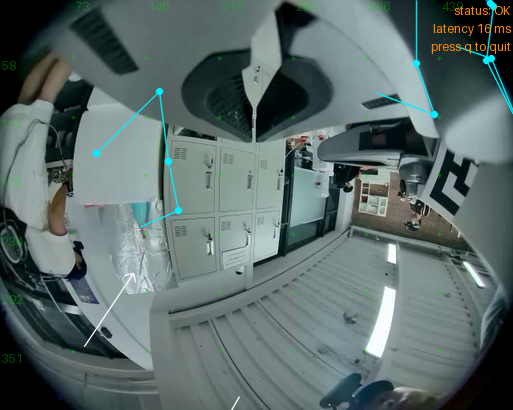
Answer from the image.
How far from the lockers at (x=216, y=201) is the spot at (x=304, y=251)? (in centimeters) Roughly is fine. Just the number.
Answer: 256
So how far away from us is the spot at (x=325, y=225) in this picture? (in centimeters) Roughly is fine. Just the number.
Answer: 341
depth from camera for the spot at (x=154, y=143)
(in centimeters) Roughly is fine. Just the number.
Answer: 46
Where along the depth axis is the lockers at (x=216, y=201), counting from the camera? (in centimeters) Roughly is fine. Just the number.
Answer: 74
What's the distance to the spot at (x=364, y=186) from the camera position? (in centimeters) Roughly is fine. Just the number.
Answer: 345
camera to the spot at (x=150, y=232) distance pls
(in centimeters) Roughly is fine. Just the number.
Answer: 59
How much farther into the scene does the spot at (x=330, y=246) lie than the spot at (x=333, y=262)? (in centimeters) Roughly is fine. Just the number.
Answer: 45
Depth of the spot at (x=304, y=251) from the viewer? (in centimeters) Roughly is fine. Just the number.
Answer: 257
